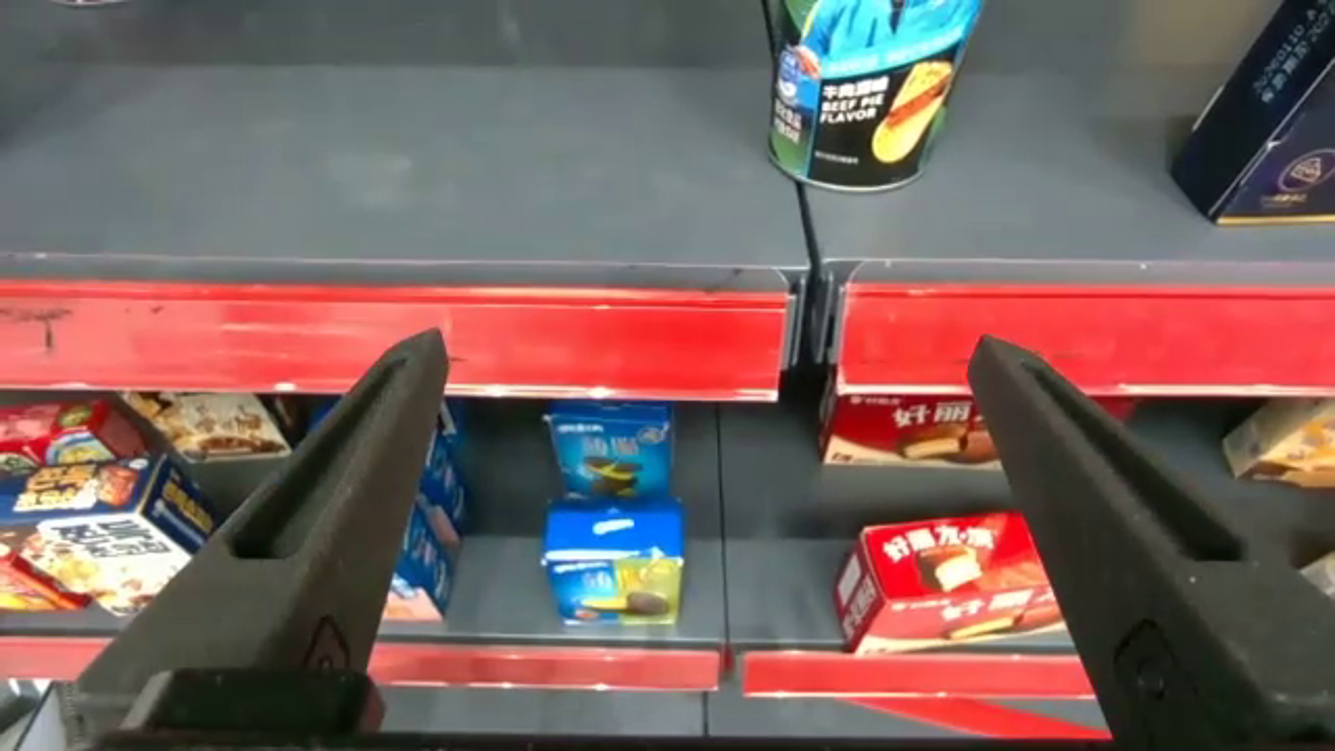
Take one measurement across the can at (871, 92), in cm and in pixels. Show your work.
True size ≈ 6.1 cm
Edge pixels: (774, 85), (946, 98)
Apparent size = √((946 − 774)² + (98 − 85)²) = 172 px
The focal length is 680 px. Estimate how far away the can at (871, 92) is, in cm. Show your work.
Depth = focal length × true size ÷ apparent size = 680 × 6.1 ÷ 172 = 24.1 cm
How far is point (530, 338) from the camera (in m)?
0.242
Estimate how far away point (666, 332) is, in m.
0.240
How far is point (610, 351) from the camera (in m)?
0.244
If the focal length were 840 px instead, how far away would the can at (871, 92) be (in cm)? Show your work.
Depth = focal length × true size ÷ apparent size = 840 × 6.1 ÷ 172 = 29.8 cm
